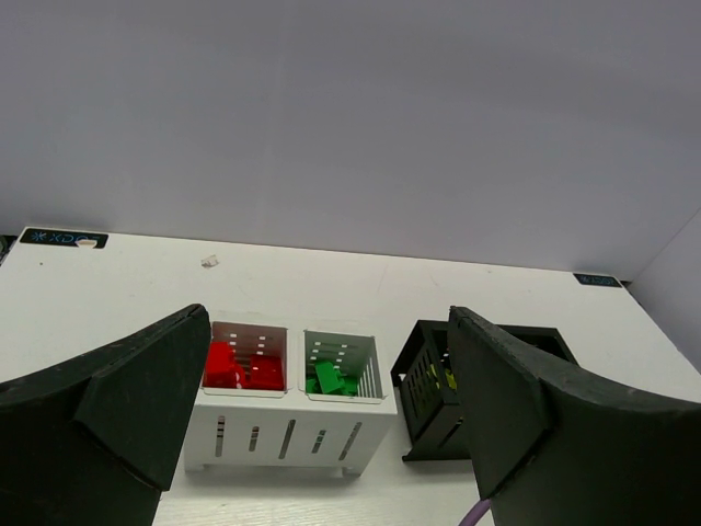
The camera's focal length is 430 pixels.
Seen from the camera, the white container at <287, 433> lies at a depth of 0.40 metres.
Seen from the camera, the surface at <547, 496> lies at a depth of 0.08 metres.
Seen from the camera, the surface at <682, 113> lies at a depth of 0.67 metres.
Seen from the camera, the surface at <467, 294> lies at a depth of 0.75 metres.
